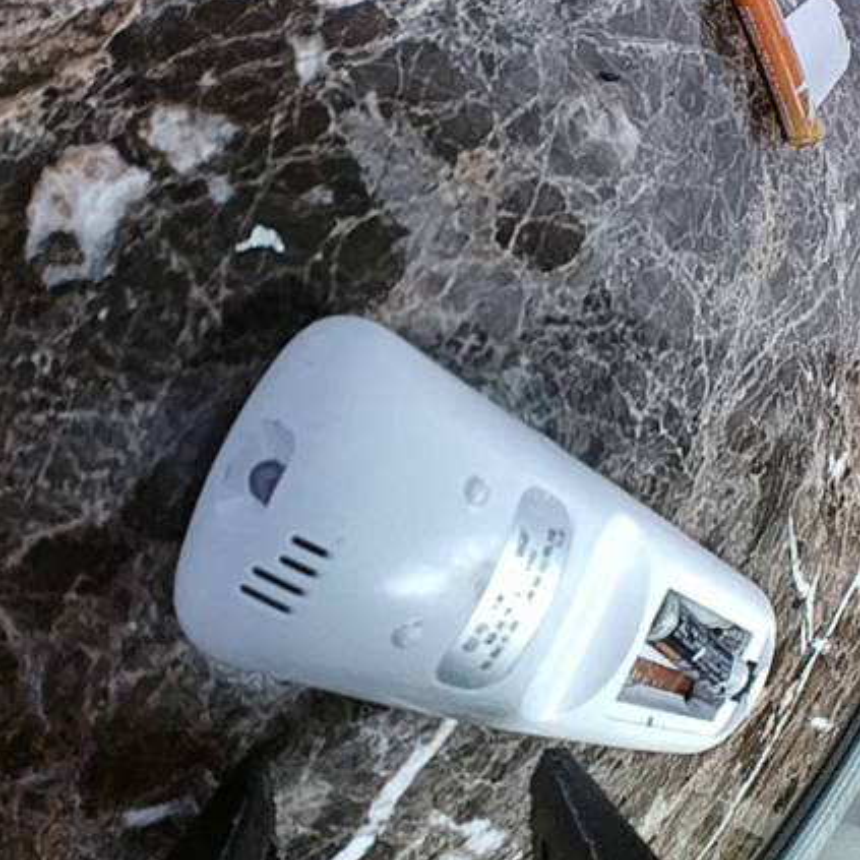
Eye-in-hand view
Q1. In the photo, does the orange battery at (757, 3) appear to the left of the hand? (Y/N)
A1. N.

Q2. Am I supposed to move up or down in my camera frame to point at the orange battery at (757, 3)?
A2. up

